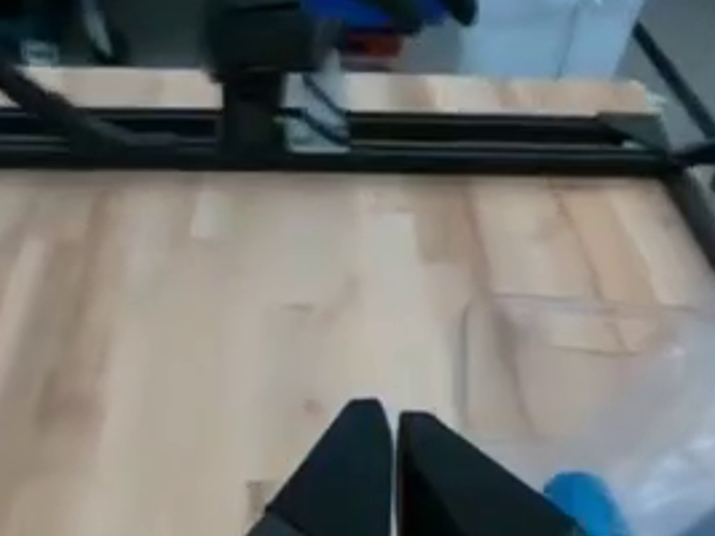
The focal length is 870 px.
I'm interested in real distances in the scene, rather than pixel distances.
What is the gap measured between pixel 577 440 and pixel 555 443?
0.048ft

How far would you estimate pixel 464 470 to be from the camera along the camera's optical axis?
0.285 feet

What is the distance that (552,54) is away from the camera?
2.002 meters

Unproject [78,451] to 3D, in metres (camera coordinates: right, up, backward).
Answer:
(-0.169, -0.111, -0.513)

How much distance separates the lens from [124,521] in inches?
18.83

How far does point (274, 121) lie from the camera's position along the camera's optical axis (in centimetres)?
74.2

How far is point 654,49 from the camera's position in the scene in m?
2.966

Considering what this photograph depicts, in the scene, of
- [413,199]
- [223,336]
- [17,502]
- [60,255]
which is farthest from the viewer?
[413,199]

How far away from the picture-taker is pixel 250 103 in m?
0.726

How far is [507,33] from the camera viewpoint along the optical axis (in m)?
1.958

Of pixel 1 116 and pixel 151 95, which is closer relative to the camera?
pixel 1 116

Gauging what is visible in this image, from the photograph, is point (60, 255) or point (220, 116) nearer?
point (60, 255)

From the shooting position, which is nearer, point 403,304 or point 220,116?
point 403,304

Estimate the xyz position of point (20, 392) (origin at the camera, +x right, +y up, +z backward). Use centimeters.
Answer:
(-21.7, -8.0, -54.5)

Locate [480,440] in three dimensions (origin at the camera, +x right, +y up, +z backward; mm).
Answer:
(76, -108, -544)

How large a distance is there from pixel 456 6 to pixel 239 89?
0.326 meters

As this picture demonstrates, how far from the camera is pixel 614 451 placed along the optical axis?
1.788ft

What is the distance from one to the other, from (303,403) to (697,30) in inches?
117.00

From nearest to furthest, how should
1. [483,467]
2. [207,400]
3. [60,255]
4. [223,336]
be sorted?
[483,467] < [207,400] < [223,336] < [60,255]

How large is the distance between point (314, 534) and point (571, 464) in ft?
1.613

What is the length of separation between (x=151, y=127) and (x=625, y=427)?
1.555 feet

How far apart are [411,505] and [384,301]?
0.549 m

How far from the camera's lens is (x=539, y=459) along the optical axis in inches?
21.02
